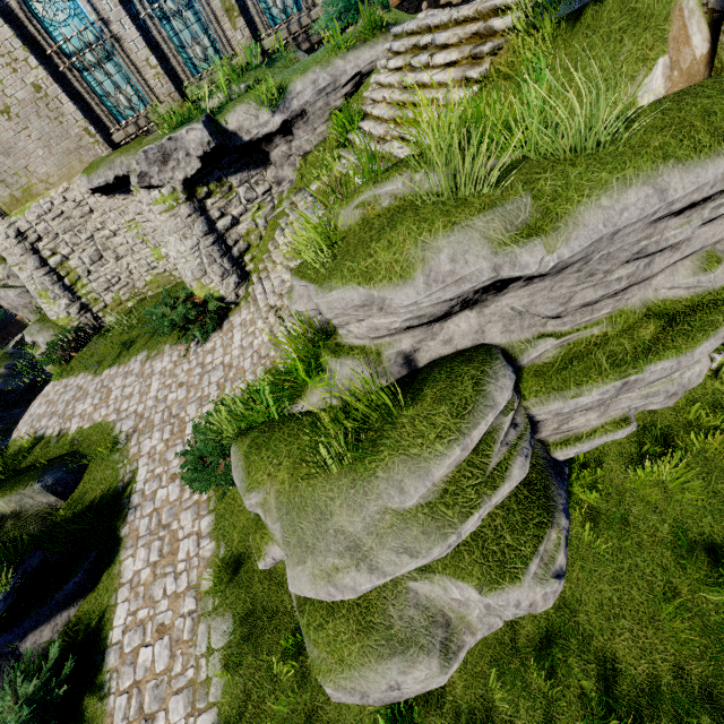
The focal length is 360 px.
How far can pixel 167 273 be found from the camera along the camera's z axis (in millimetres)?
14250

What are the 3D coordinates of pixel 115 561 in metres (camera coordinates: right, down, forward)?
(-4.77, 3.87, 7.02)

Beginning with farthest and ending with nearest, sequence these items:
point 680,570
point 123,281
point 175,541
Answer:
1. point 123,281
2. point 175,541
3. point 680,570

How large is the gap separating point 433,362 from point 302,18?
542 inches

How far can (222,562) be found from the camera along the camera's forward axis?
6.14 meters

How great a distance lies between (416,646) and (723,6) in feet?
23.0

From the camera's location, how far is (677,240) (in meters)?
3.46

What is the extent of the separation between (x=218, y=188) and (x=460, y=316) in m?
8.88

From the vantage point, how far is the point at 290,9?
11.8m

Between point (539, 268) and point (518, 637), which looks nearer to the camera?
point (539, 268)

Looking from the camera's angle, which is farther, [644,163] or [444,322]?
[444,322]

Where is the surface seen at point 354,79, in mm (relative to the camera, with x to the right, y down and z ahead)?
(-188, -7230, 9273)

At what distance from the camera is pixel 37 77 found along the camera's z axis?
431 inches

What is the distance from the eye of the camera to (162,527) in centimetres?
707

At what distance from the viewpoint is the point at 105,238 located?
45.5ft

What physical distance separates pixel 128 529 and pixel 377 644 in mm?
6230

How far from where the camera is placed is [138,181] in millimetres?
9188

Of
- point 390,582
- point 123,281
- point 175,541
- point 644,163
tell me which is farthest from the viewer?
point 123,281

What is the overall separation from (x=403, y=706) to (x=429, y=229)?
18.3ft

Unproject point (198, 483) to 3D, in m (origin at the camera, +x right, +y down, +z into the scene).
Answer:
(-2.91, 2.17, 6.45)

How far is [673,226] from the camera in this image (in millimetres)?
3414

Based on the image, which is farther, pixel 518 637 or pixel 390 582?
pixel 518 637

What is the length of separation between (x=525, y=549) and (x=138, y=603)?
21.6ft
